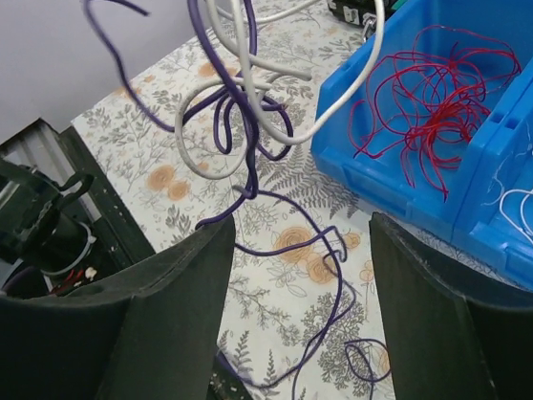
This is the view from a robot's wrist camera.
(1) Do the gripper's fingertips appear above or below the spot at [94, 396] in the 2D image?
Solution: above
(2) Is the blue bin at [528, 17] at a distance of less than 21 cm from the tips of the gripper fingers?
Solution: no
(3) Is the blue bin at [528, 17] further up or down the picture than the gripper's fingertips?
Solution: up
